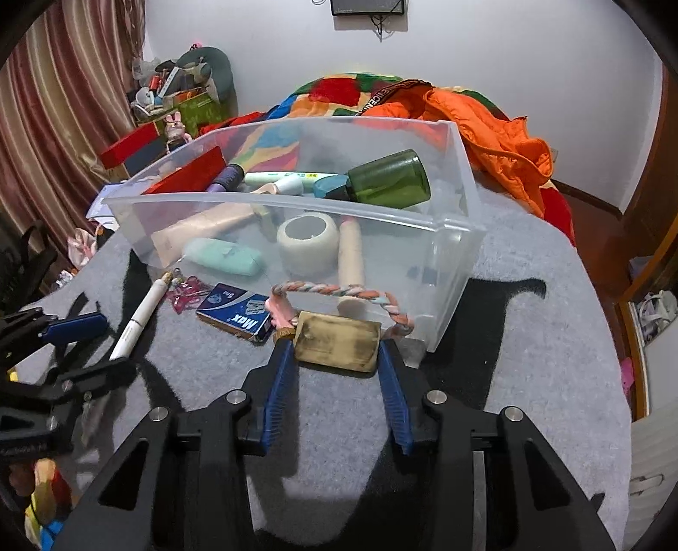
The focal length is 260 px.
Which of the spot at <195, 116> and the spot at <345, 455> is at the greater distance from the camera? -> spot at <195, 116>
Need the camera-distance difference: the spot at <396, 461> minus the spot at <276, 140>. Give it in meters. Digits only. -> -0.150
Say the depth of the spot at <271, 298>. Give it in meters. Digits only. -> 0.135
